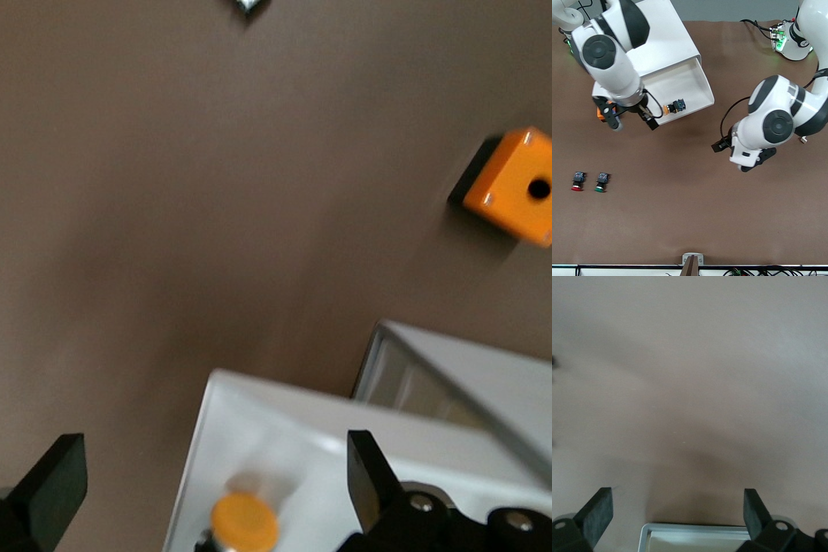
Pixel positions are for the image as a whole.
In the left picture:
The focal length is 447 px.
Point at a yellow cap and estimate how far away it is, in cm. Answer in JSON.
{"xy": [244, 524], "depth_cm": 23.7}
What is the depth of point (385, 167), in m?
0.436
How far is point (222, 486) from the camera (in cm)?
25.2
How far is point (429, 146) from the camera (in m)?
0.433
